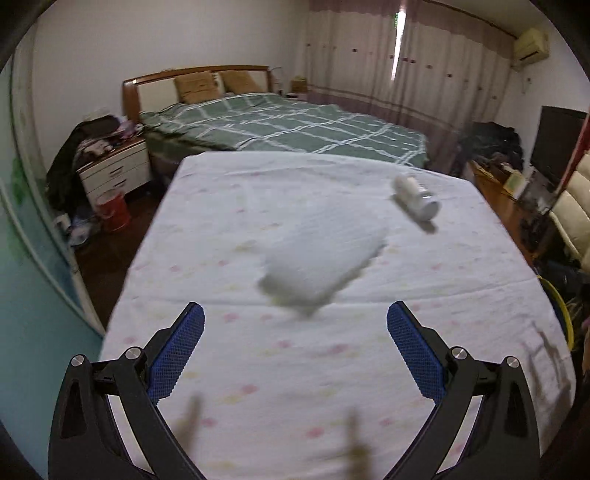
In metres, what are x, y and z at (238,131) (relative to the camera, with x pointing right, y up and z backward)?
(-0.307, 0.630, -1.146)

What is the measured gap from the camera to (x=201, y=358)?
0.134m

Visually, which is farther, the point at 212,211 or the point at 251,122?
the point at 251,122

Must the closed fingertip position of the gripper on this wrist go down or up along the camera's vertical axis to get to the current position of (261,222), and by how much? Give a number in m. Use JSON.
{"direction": "up", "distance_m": 0.058}

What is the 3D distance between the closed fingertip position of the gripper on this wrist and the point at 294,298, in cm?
5.2

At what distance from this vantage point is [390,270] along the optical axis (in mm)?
213

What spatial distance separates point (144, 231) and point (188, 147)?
2.063ft

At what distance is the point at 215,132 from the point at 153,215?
2.517ft

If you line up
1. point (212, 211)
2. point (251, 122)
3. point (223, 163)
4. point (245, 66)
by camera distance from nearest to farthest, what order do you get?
point (212, 211) → point (223, 163) → point (251, 122) → point (245, 66)

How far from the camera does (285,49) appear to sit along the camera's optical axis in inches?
93.37

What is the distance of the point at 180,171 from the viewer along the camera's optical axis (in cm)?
32.3

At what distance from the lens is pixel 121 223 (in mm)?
1250

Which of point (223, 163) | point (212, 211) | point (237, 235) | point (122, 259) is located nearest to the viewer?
point (237, 235)

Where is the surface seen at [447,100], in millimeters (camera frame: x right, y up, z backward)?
(1914, 1769, -1890)

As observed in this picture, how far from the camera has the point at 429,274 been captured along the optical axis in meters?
0.212

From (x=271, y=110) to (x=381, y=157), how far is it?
1.208 meters

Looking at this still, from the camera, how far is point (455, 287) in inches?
7.85

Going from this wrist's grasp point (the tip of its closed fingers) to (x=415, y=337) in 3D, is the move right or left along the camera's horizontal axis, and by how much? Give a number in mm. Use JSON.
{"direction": "right", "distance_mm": 51}

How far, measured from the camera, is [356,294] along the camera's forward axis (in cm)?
18.8

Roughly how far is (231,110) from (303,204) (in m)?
1.832

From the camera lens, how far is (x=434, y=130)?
2.194 meters

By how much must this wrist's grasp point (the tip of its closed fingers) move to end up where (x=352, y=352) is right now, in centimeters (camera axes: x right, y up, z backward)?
(4.4, -4.5, -1.7)

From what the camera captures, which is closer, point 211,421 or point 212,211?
point 211,421

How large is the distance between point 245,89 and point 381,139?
5.478 ft

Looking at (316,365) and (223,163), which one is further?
(223,163)

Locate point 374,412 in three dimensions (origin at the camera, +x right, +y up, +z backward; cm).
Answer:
(5.4, -11.2, -11.3)

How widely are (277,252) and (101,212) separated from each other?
5.155 ft
